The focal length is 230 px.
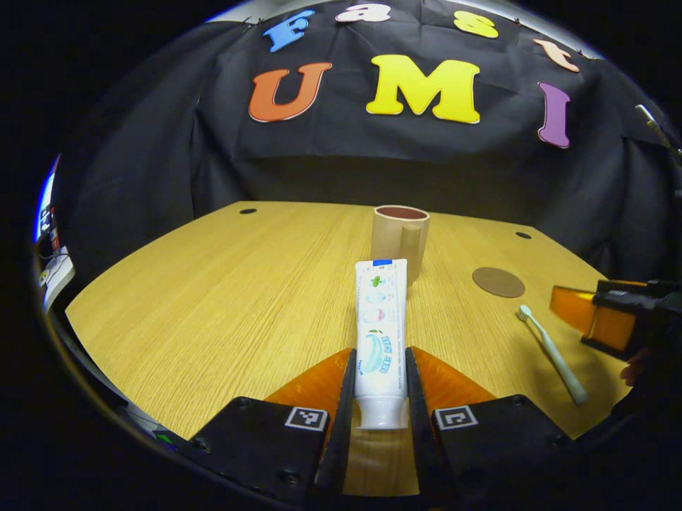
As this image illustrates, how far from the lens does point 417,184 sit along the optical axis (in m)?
0.569

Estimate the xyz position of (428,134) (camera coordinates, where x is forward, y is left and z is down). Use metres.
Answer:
(0.484, -0.212, -0.365)

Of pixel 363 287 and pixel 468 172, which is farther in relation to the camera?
pixel 468 172

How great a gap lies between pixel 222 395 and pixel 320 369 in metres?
0.099

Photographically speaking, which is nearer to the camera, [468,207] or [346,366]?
[346,366]

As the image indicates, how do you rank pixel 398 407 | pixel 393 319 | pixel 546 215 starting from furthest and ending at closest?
pixel 546 215 > pixel 393 319 > pixel 398 407

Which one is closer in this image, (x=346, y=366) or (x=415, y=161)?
(x=346, y=366)

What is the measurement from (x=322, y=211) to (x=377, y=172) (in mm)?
193

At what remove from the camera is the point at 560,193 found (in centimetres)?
41.1

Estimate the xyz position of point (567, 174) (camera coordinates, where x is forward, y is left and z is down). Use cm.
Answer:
(37.6, -65.5, -29.4)

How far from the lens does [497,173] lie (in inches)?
19.12

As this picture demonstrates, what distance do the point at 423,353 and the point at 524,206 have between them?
0.655 m

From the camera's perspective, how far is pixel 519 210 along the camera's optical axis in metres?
0.507

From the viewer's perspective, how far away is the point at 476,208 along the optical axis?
55.5 centimetres

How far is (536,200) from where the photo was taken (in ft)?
1.531

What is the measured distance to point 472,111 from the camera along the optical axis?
1.347 ft

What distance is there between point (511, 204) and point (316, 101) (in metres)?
0.665

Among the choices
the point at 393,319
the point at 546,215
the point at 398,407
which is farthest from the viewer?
the point at 546,215

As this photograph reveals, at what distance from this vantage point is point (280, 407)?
0.068 meters

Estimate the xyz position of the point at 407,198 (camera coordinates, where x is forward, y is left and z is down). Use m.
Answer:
(0.599, -0.182, -0.184)

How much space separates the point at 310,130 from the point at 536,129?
0.666 m

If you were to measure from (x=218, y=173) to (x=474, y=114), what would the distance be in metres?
0.817

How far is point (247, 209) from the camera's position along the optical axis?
0.626m
